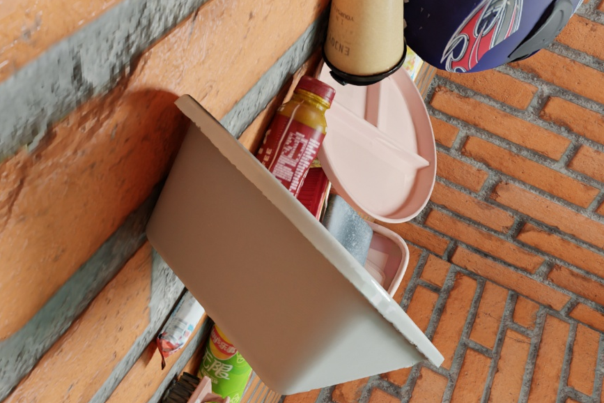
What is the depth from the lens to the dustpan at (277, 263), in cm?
45.7
